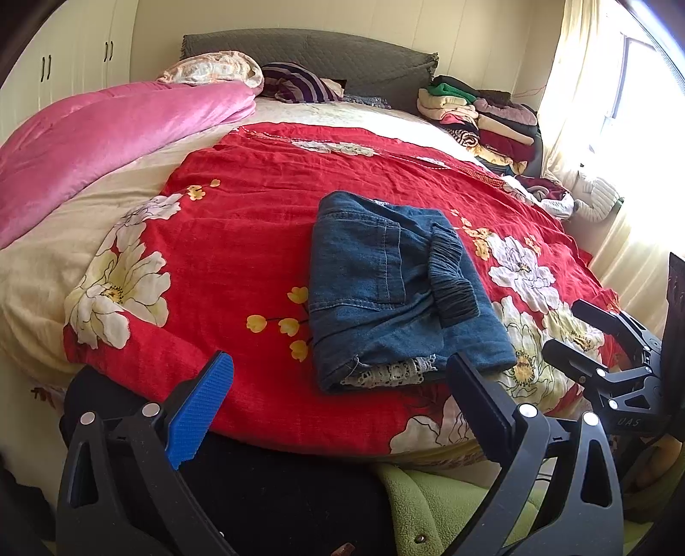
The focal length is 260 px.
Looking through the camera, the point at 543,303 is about 11 in away.
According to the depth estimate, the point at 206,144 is 21 in from the camera.
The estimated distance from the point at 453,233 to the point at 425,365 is 6 in.
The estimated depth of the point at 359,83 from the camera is 65 in.
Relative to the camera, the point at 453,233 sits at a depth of 10 in.
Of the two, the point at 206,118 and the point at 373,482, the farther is the point at 206,118.
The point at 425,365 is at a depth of 7 in.
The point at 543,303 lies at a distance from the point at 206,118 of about 36 in.
